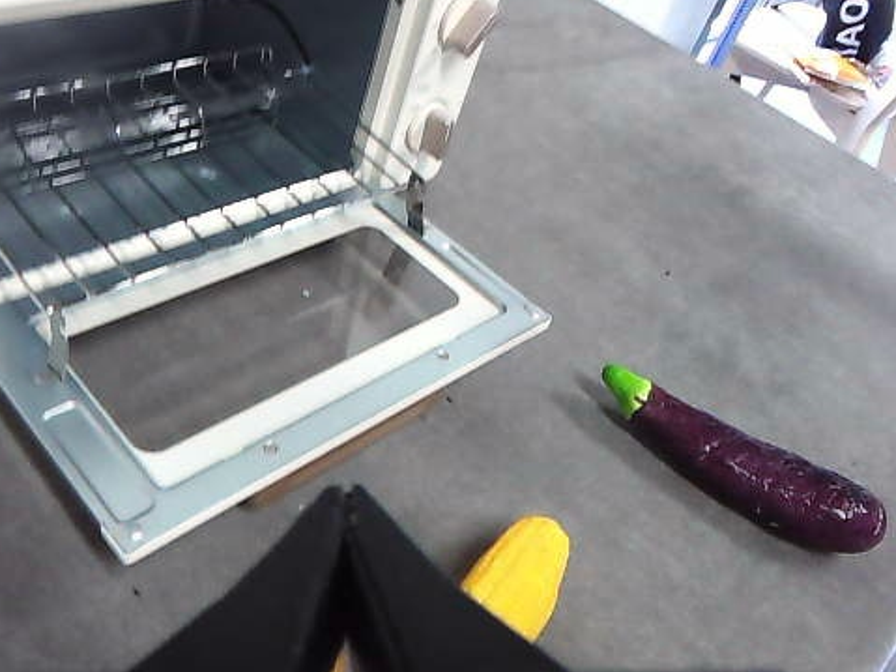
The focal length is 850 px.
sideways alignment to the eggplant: right by 247 millimeters
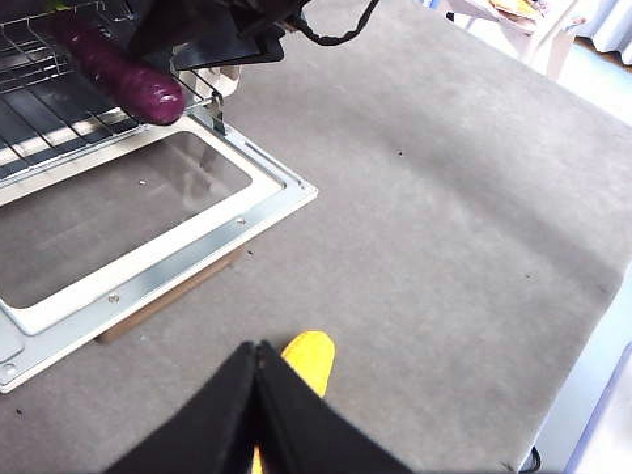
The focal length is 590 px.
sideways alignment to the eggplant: left by 82 millimeters
